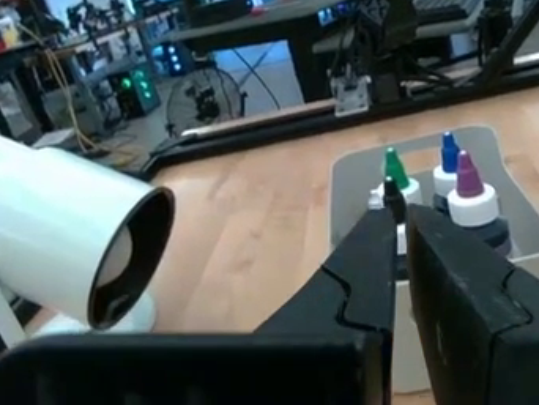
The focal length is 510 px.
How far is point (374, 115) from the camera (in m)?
0.769
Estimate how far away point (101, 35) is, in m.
4.220
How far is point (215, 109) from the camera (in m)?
3.502
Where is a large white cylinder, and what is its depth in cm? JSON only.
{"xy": [26, 205], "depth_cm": 34.1}
